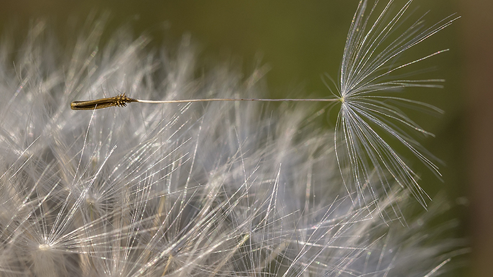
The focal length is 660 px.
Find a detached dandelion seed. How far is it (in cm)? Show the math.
Position in the image: (363, 99)
Edge pixels: (74, 108), (441, 86)
Apparent size = sqrt((441 - 74)^2 + (108 - 86)^2) = 368 px
Physical size ≈ 1.8 cm
Depth = focal length * physical size / apparent size = 660 * 1.8 / 368 = 3.2 cm
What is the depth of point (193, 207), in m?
0.035
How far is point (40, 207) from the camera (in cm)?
3.3
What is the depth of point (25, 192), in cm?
3.3
